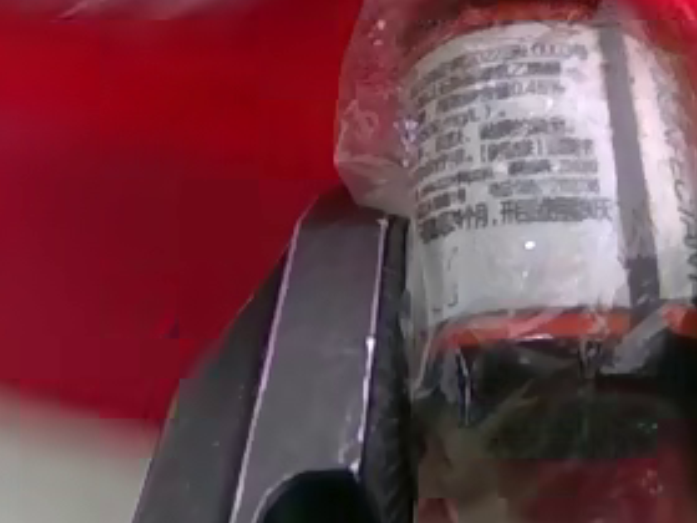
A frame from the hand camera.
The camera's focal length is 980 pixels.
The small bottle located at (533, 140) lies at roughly 0.070 meters from the camera.
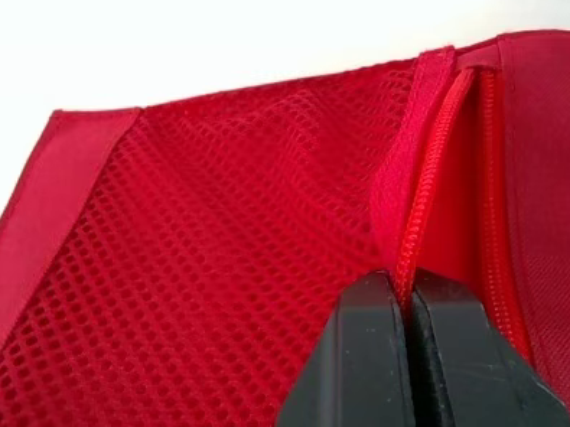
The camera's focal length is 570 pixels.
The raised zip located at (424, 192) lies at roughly 0.104 meters from the camera.
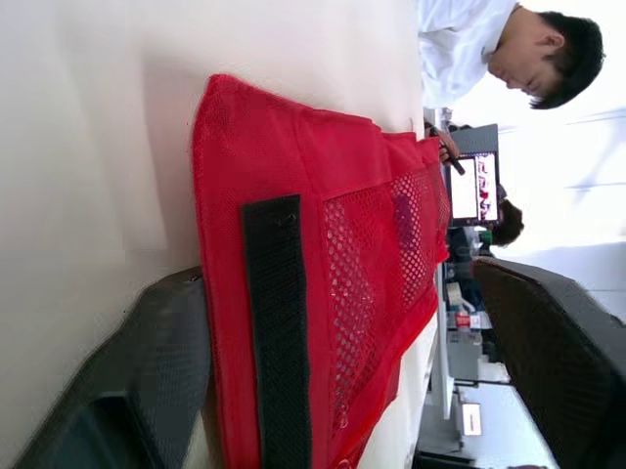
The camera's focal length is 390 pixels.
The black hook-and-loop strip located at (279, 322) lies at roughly 0.098 meters from the camera.
